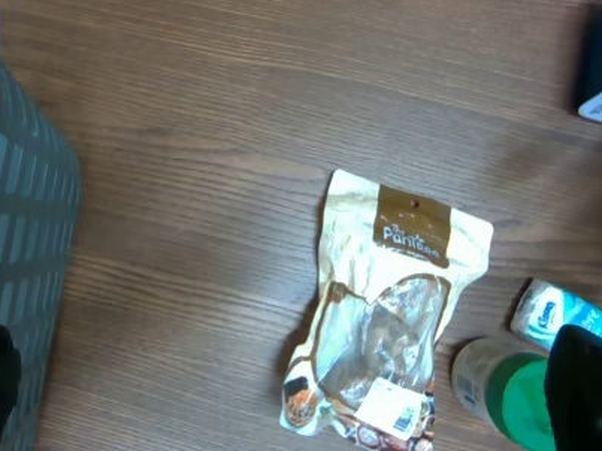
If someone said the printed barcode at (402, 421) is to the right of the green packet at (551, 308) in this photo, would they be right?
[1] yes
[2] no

[2] no

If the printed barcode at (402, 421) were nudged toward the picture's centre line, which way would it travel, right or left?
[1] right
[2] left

[2] left

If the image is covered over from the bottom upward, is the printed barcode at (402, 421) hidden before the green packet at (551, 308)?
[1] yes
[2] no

[1] yes

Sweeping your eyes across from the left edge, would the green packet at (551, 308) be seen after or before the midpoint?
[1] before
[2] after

[2] after

